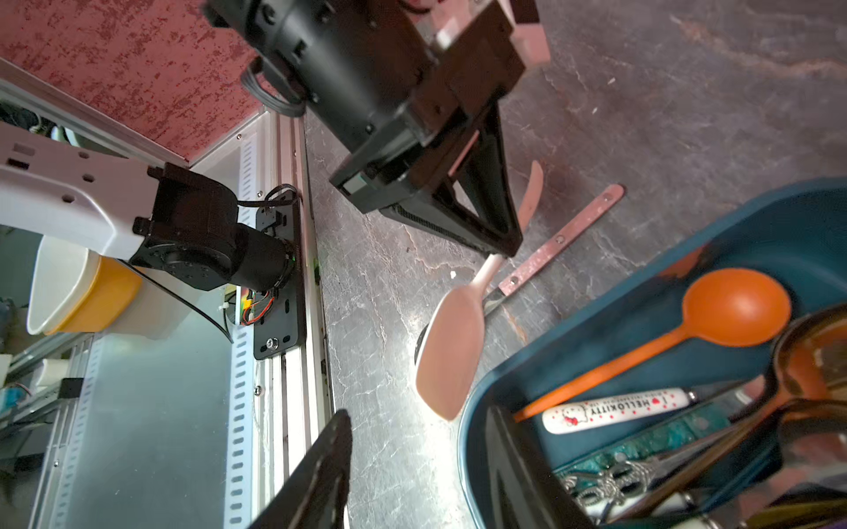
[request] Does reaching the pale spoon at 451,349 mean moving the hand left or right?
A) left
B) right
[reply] B
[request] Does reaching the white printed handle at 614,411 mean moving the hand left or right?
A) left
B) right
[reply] B
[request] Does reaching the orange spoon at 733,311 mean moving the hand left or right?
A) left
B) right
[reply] B
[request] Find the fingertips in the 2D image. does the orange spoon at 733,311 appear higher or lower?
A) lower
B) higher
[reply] B
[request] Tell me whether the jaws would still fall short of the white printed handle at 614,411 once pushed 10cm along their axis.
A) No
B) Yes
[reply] A
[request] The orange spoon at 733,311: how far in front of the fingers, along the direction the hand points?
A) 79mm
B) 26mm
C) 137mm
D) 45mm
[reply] A
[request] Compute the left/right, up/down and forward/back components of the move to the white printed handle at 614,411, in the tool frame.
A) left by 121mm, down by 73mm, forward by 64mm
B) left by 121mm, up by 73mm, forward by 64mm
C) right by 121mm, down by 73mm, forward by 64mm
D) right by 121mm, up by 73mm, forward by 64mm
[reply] C
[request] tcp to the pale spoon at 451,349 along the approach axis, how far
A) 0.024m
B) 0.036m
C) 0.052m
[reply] C
